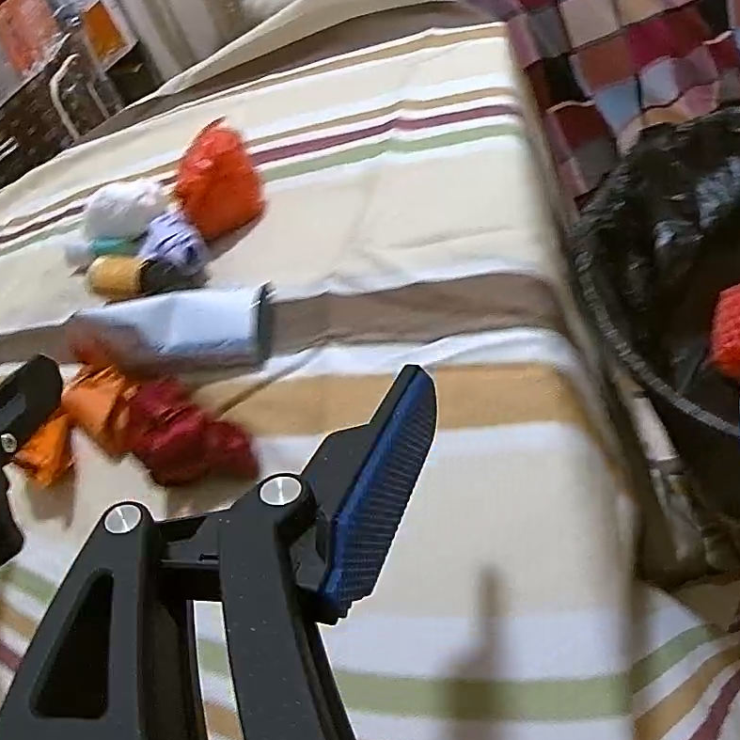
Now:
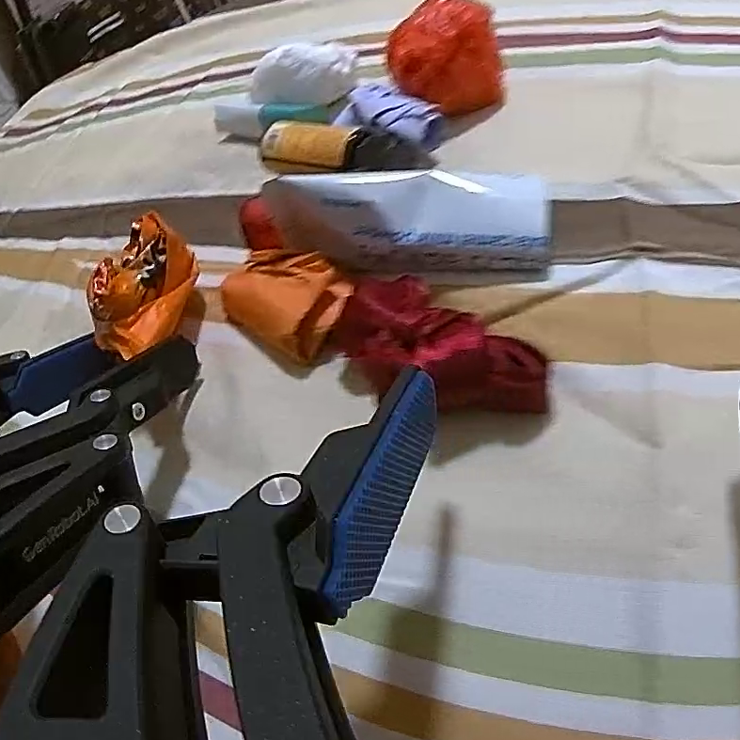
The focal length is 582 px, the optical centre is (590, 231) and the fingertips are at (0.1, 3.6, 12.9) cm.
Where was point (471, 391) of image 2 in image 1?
[197, 464]
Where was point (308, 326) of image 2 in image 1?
[112, 424]
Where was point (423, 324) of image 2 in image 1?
[165, 416]
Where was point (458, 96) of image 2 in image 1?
[220, 218]
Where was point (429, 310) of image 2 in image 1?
[177, 405]
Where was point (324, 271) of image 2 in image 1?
[118, 380]
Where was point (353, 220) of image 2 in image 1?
[129, 339]
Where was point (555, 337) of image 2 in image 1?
[264, 417]
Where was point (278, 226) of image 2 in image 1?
[88, 348]
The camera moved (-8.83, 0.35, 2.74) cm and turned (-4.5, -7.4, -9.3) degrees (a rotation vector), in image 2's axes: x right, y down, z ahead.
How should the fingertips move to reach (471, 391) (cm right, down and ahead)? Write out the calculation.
Same point in image 1: (197, 464)
Lens distortion: too large to triangulate
Depth by eye ≈ 13.9 cm
Right of the camera ≈ -3.0 cm
Down from the camera ≈ 4.0 cm
From the fingertips = (right, down, depth) - fingertips = (-3.0, 4.0, 13.9) - (0.1, 3.6, 12.9) = (-3.1, 0.4, 1.0) cm
Between the fingers? maybe
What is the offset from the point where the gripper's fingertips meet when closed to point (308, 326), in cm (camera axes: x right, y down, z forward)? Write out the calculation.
Same point in image 1: (112, 424)
Lens distortion: too large to triangulate
Depth by eye ≈ 16.0 cm
Right of the camera ≈ -8.5 cm
Down from the camera ≈ 2.9 cm
From the fingertips = (right, down, depth) - fingertips = (-8.5, 2.9, 16.0) - (0.1, 3.6, 12.9) = (-8.6, -0.7, 3.1) cm
Between the fingers? no
